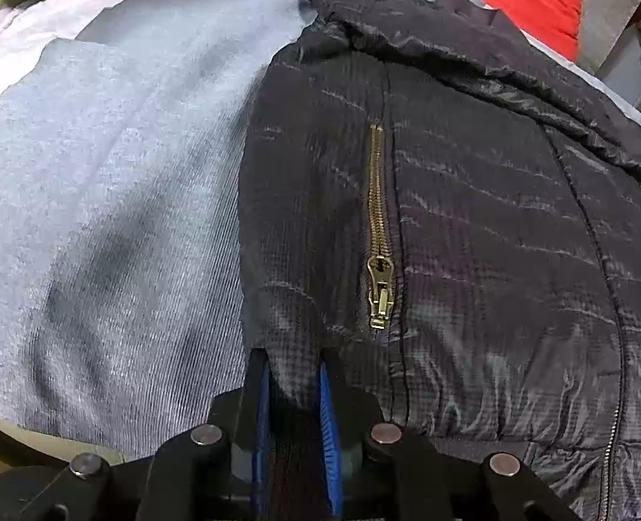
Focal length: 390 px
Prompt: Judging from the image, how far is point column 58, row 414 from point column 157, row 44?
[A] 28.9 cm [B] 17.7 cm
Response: [A]

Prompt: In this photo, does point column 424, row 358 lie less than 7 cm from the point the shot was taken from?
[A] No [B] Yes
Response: [A]

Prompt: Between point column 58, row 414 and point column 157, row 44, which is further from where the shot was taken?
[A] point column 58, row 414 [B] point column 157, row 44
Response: [B]

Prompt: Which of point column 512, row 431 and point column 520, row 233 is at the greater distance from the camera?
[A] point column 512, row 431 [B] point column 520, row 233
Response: [B]

